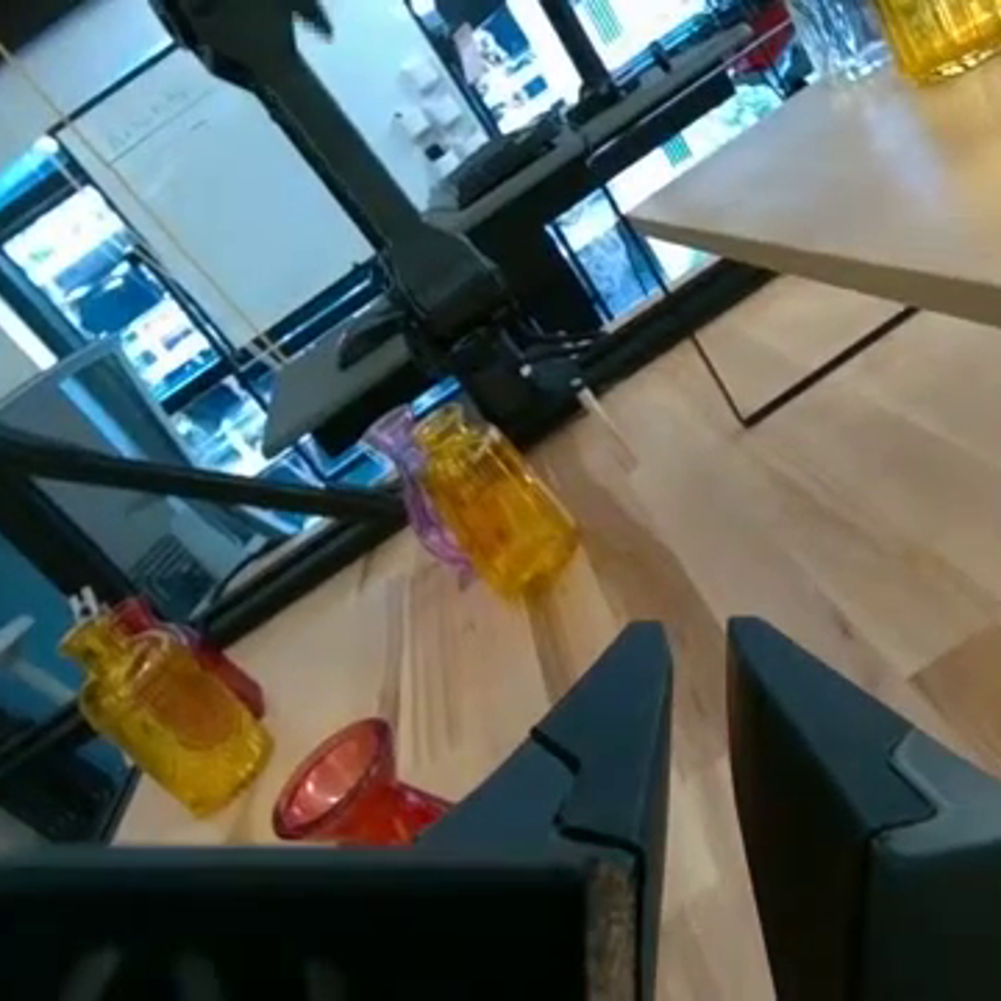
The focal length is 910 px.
Imagine walking toward the camera from a point far beyond both objects along its line of sight. Which would you reach first, the red vase at (348, 804) or the yellow vase at (501, 513)?
[A] the red vase [B] the yellow vase
[B]
In pixel coordinates, is x of the yellow vase at (501, 513) minus x of the red vase at (348, 804) negative or positive?
[A] negative [B] positive
[B]
After a pan to centre the red vase at (348, 804) that stops halfway, on which side of centre does the red vase at (348, 804) remain, right or left?
[A] right [B] left
[B]
